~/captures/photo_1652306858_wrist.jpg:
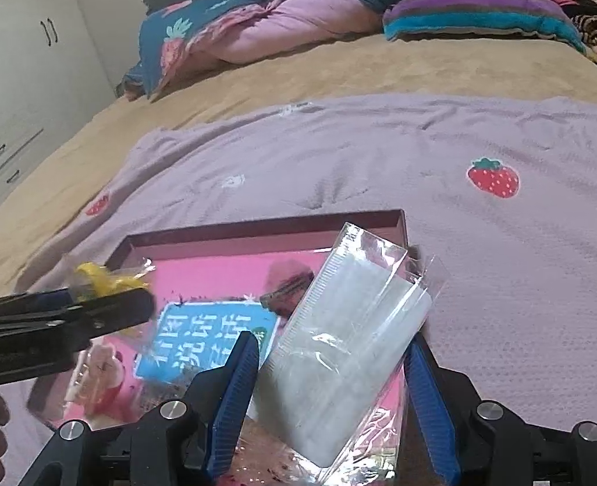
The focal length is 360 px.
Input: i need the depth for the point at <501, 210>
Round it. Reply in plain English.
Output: That's 29 cm.
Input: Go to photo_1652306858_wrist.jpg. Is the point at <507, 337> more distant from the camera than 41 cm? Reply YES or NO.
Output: NO
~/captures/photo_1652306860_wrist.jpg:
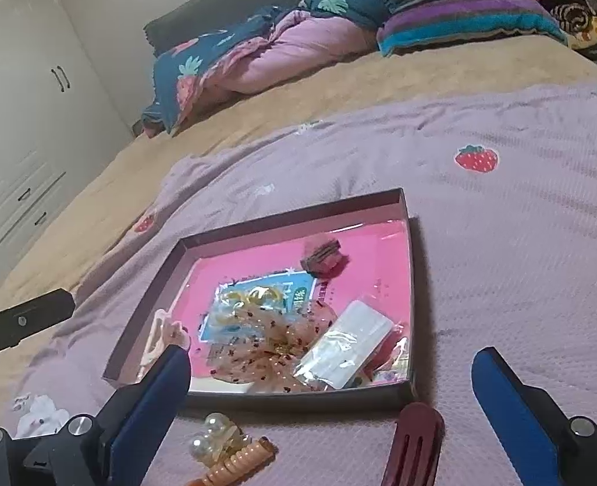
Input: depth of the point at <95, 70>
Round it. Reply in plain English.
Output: It's about 238 cm away.
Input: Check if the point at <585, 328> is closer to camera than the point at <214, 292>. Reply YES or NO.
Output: YES
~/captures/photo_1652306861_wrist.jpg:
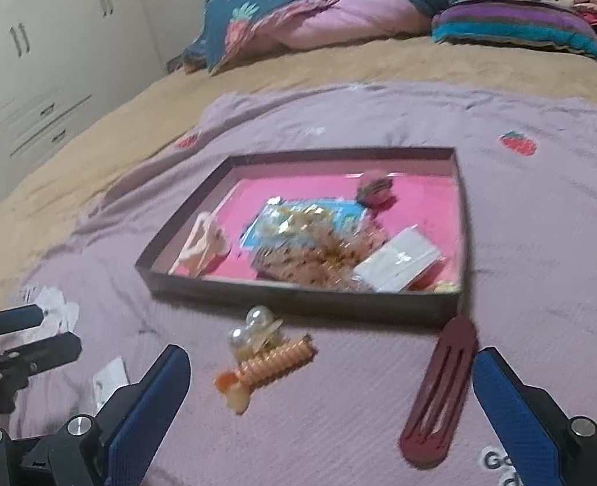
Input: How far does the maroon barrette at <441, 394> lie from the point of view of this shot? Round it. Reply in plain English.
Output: Depth: 20 cm.
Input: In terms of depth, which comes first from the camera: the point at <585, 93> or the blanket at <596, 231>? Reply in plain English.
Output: The blanket at <596, 231> is closer.
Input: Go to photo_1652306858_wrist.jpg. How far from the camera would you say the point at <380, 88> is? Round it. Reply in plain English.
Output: The camera is 62 cm from the point at <380, 88>.
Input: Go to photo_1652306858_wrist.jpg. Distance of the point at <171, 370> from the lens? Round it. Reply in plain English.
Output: Somewhere near 26 cm.
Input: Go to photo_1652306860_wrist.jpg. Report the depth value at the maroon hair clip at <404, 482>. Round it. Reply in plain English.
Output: I'd say 18 cm.
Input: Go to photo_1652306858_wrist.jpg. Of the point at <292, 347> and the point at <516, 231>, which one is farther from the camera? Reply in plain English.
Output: the point at <516, 231>
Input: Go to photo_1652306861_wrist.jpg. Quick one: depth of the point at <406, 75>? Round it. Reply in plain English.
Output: The point at <406, 75> sits about 75 cm away.
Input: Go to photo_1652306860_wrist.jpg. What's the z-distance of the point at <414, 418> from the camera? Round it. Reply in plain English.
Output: It's roughly 20 cm from the lens.
